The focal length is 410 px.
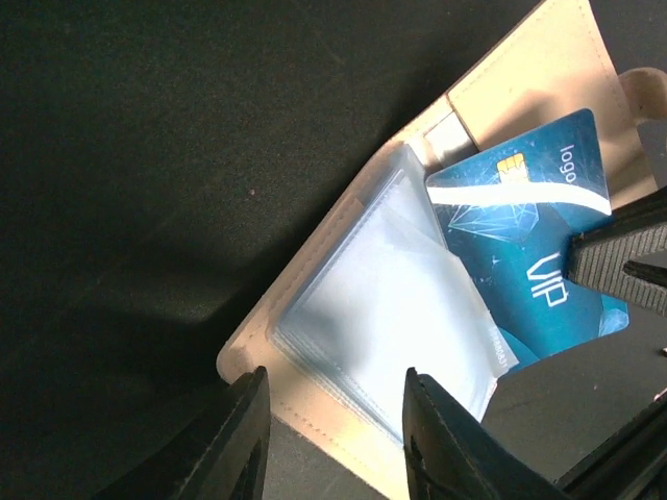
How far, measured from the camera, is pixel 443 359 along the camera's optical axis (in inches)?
5.05

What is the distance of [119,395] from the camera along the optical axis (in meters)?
0.088

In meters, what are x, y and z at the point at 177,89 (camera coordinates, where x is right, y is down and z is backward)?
(-0.035, -0.036, -0.090)

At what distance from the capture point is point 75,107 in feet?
0.262

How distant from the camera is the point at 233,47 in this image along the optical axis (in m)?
0.096

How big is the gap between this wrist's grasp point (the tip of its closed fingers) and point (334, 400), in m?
0.014

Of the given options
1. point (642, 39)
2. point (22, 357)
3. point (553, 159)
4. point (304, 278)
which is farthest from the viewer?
point (642, 39)

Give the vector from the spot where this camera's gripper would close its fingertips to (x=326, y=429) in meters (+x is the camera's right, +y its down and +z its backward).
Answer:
(-0.003, 0.015, -0.015)

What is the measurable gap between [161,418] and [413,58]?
0.404ft

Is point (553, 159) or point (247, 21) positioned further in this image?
point (553, 159)

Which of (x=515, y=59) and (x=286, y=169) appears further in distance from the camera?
(x=515, y=59)

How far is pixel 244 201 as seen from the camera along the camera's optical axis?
0.330ft

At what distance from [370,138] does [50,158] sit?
0.080 meters

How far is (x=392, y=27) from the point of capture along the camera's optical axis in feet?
0.401

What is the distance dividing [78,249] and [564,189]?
0.132 m

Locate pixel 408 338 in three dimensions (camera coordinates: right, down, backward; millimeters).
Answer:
(21, 25, -119)

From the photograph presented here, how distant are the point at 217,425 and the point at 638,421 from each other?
296 millimetres

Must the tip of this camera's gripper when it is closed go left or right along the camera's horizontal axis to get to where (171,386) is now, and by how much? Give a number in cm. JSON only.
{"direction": "left", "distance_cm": 3.8}

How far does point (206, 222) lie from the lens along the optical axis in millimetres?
96

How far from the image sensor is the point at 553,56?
0.130 meters

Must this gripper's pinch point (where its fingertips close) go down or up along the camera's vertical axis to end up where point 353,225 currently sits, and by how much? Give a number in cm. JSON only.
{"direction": "up", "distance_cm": 4.0}

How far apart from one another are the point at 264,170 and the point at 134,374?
0.056 metres

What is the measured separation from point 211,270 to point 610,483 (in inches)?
11.05

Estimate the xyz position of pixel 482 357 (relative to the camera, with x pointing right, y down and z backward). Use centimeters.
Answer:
(5.1, 3.6, -14.0)

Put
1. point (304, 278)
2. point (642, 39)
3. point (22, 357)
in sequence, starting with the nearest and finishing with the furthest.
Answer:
point (22, 357)
point (304, 278)
point (642, 39)

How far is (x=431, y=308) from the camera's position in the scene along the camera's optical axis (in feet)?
0.402

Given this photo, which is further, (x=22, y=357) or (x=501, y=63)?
(x=501, y=63)
